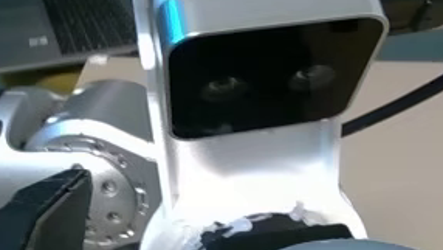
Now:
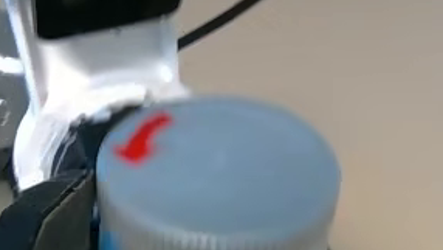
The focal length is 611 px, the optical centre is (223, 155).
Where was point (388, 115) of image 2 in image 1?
out of view
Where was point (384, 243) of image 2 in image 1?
out of view
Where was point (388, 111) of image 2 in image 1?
out of view
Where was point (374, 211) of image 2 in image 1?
out of view
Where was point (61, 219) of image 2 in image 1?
on the gripper
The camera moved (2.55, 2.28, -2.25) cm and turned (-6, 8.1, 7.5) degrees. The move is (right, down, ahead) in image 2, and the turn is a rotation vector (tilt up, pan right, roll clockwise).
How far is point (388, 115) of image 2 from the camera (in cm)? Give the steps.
In image 1: out of view, so can't triangulate
Depth by eye ≈ 50.4 cm
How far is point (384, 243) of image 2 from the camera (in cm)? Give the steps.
In image 1: out of view, so can't triangulate
Depth by eye ≈ 38.8 cm
